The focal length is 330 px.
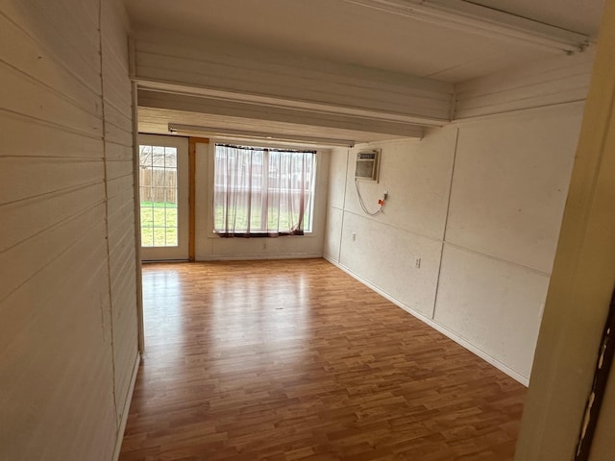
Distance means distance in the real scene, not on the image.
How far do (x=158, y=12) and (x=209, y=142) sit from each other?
352 cm

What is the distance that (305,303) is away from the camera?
4.10 metres

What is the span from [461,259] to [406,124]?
5.32 ft

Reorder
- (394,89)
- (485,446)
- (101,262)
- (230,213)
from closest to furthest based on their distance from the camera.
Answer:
(101,262), (485,446), (394,89), (230,213)

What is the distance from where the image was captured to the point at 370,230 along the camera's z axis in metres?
4.88

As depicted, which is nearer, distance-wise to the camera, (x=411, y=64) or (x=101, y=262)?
(x=101, y=262)

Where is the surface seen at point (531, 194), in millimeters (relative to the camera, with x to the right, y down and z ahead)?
(1774, -285, 2594)

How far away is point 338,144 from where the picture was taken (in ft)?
16.6

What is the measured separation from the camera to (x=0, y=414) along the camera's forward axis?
25.2 inches

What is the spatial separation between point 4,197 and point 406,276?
3.93 m

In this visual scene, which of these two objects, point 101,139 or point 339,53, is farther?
point 339,53

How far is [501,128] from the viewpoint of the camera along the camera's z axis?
2848 millimetres

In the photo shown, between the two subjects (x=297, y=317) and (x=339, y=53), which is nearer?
(x=339, y=53)

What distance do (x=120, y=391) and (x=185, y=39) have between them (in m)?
2.34

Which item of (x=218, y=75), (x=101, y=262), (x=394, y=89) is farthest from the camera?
(x=394, y=89)

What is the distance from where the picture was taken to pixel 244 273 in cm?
525

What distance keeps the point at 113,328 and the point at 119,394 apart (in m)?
0.47

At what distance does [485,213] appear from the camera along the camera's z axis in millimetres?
2998

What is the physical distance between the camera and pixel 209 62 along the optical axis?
2395 millimetres

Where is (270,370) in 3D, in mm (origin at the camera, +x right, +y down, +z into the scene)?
(-299, 1130, 2650)

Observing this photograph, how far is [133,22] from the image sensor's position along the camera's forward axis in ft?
7.08

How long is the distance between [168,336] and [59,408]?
2294 millimetres

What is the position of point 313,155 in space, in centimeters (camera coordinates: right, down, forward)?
(12, -139, 606)
